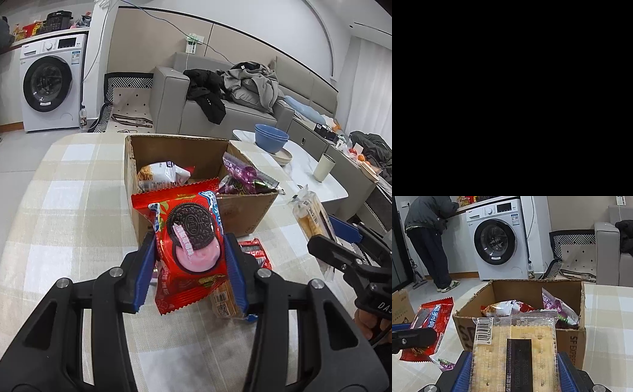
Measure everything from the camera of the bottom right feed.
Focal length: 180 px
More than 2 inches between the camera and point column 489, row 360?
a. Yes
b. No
a. Yes
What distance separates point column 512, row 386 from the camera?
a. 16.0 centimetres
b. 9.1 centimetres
b. 9.1 centimetres
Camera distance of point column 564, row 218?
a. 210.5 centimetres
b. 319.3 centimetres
a. 210.5 centimetres
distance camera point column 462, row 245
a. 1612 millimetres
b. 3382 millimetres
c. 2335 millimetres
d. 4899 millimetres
c. 2335 millimetres
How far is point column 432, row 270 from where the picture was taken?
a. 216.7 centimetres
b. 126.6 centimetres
a. 216.7 centimetres
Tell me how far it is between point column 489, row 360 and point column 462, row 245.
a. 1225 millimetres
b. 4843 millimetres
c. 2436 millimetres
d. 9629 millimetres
c. 2436 millimetres
